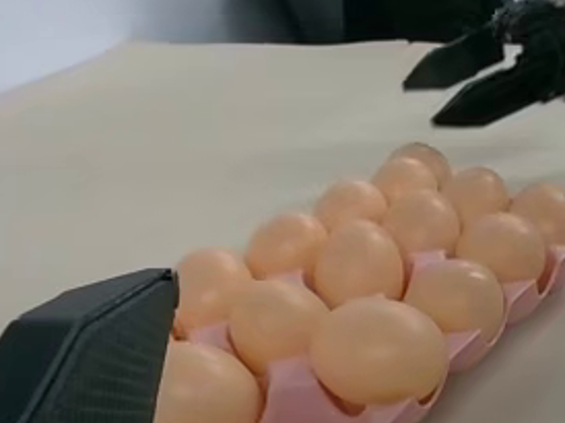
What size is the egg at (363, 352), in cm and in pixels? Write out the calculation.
Physical size ≈ 4.4 cm
Opposite edges: (313, 360), (443, 341)
Size in the image = √((443 - 313)² + (360 - 341)²) = 131 px
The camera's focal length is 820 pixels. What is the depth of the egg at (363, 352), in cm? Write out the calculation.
Distance = focal length × physical size / size in the image = 820 × 4.4 / 131 = 27.5 cm
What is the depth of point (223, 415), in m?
0.26
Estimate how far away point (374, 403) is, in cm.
26.4
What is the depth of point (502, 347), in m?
0.34
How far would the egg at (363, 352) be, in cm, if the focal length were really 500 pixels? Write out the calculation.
Distance = focal length × physical size / size in the image = 500 × 4.4 / 131 = 16.8 cm
